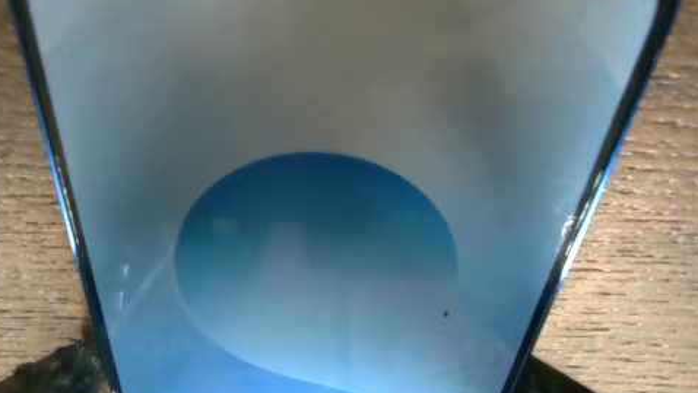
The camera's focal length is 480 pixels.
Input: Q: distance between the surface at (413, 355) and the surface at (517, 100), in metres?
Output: My estimate is 0.046 metres.
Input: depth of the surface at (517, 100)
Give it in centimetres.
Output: It's roughly 6.5 centimetres from the lens.
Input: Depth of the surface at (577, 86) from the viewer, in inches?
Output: The surface at (577, 86) sits about 2.6 inches away.
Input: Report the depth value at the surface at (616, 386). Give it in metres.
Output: Approximately 0.103 metres.
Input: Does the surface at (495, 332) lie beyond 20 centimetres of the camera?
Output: No.
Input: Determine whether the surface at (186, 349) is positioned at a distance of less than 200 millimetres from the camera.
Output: Yes.
